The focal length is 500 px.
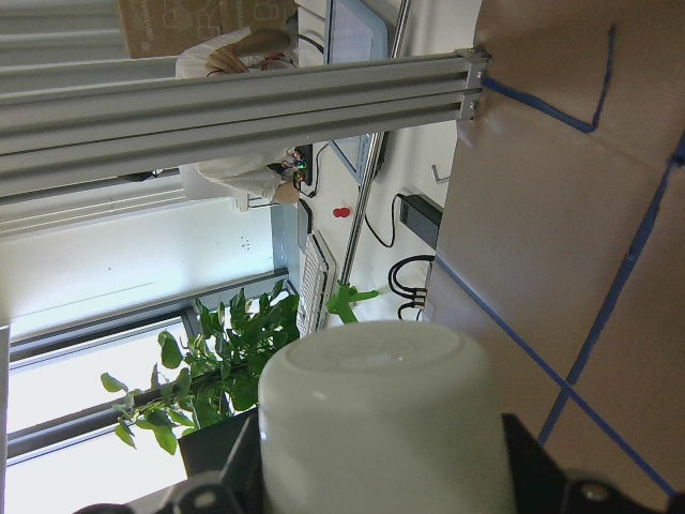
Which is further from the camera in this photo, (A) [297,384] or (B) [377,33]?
(B) [377,33]

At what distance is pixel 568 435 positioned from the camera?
1.733 feet

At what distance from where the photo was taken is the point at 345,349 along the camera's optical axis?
128 millimetres

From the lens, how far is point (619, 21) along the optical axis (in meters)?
0.372

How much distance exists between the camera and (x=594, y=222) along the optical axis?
1.429 ft

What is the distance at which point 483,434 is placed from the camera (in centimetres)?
11.2

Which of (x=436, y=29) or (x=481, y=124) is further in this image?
(x=436, y=29)

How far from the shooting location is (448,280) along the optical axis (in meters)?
0.663

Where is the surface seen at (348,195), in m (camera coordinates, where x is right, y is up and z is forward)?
(0.008, 0.130, 1.053)

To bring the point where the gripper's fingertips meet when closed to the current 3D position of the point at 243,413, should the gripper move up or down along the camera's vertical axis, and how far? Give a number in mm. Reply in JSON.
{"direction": "down", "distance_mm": 240}

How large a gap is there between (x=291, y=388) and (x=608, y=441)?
1.568 ft

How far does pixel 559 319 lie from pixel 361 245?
0.600 metres

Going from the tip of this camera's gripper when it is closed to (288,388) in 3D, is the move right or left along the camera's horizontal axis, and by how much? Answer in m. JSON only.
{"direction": "left", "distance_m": 0.025}

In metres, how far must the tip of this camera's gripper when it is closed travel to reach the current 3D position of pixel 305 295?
1.267

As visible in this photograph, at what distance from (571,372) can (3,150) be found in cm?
53.1

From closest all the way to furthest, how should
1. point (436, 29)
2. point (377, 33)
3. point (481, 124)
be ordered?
point (481, 124), point (436, 29), point (377, 33)

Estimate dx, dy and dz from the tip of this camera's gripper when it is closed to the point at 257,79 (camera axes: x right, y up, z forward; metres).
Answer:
(-0.083, 0.202, 0.246)

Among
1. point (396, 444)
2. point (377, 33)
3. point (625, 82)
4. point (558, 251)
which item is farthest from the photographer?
point (377, 33)

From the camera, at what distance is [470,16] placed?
615mm

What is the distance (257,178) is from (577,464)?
4.461 feet

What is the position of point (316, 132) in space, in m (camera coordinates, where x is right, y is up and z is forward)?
(-0.026, 0.113, 0.452)

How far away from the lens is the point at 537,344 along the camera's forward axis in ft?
1.764

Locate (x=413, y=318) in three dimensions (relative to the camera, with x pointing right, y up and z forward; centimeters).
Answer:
(11.9, -10.6, 85.8)

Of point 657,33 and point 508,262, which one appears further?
point 508,262

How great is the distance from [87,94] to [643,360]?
1.623 feet

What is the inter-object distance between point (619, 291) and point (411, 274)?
16.79 inches

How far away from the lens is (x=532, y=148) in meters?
0.479
